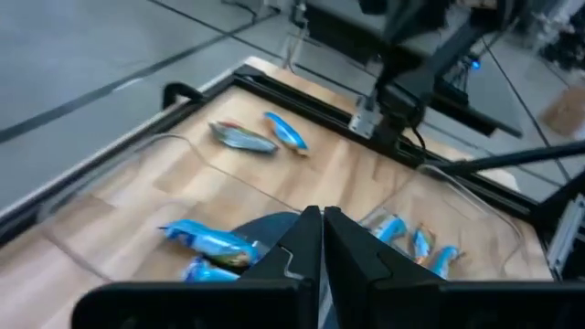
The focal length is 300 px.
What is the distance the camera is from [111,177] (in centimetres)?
40.8

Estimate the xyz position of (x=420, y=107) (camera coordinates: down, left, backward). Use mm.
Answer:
(-116, -241, -571)

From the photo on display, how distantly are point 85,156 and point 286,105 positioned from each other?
50.23 inches

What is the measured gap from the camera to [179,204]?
0.411 m

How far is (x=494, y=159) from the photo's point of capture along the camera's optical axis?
58.3cm

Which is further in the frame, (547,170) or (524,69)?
(524,69)

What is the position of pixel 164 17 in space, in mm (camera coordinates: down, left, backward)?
(-1445, 1256, -2832)

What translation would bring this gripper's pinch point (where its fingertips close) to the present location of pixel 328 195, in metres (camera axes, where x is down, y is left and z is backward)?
(0.029, -0.047, -0.402)

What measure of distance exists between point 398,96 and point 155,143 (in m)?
0.446

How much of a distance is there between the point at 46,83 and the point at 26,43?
1.635 ft

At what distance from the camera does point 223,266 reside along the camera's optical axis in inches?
13.62

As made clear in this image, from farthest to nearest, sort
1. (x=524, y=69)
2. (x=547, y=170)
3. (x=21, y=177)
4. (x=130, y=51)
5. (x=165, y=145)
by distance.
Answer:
1. (x=524, y=69)
2. (x=547, y=170)
3. (x=130, y=51)
4. (x=21, y=177)
5. (x=165, y=145)

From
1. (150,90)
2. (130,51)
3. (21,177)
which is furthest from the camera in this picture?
(130,51)

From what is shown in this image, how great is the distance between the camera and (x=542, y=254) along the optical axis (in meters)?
0.559

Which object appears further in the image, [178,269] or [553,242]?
[553,242]

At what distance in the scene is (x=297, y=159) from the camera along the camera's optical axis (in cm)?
55.4

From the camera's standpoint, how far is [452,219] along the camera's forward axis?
1.823ft

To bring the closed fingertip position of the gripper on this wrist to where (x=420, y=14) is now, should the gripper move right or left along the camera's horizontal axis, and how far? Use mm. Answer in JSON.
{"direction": "right", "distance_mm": 146}

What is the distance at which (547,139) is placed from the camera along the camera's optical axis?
350.7cm

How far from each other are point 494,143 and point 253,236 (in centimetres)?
314.8

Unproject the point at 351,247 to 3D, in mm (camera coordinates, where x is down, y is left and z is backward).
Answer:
(20, -14, -72)

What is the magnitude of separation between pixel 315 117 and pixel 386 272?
24.11 inches

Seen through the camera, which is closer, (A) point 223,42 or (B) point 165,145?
(B) point 165,145

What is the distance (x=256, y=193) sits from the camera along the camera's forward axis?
466 millimetres

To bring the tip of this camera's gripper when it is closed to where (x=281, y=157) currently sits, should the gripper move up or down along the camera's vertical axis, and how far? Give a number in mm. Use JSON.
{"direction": "up", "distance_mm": 37}

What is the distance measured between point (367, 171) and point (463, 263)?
22.7 centimetres

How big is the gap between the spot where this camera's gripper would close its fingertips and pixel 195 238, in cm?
27.8
